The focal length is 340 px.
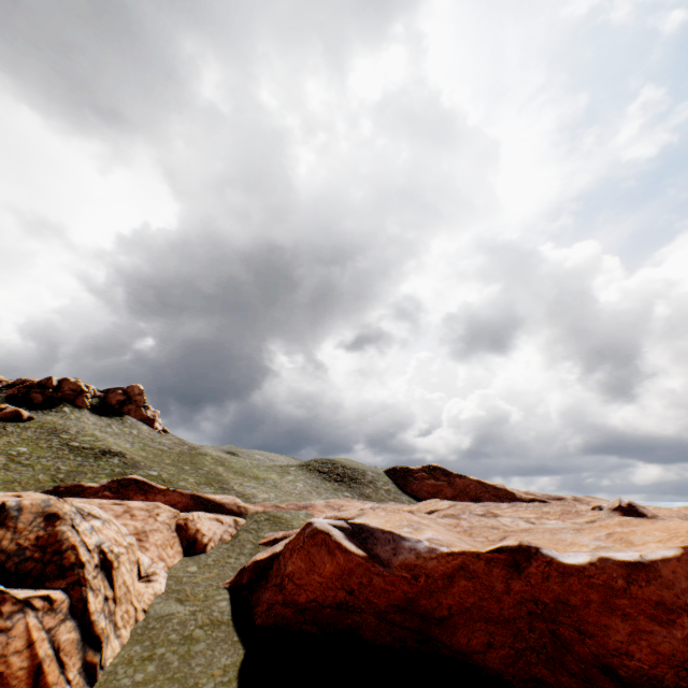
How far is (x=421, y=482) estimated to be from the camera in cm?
6238

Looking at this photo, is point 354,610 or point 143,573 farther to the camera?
point 143,573

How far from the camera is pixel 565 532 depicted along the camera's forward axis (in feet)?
70.9

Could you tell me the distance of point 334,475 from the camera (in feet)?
195

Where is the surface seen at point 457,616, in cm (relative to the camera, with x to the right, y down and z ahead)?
(560, 1347, 1700)

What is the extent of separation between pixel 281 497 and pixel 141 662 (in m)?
28.4

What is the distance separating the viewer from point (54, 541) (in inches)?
599

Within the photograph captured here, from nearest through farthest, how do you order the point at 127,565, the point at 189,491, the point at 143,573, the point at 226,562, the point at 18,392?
the point at 127,565 → the point at 143,573 → the point at 226,562 → the point at 189,491 → the point at 18,392

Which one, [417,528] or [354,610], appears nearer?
[354,610]

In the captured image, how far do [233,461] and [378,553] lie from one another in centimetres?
4846

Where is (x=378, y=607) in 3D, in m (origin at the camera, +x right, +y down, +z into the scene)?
(1.81, 13.70, 17.86)

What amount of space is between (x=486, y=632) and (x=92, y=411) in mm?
65481

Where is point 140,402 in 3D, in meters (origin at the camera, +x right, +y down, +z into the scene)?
(-40.08, 11.53, 67.69)

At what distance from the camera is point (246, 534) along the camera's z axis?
30031 mm

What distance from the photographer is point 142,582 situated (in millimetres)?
20781

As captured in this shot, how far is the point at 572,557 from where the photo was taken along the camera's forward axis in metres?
15.7

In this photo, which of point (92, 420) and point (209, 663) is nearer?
point (209, 663)

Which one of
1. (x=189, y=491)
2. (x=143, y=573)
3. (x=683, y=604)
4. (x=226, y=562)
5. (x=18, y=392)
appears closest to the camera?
(x=683, y=604)

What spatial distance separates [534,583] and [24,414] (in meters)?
61.7

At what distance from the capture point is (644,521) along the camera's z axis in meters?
20.5

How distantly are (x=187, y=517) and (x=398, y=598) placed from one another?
1834 centimetres

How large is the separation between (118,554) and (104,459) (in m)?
31.1

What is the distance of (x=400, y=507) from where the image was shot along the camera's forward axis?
30734 millimetres
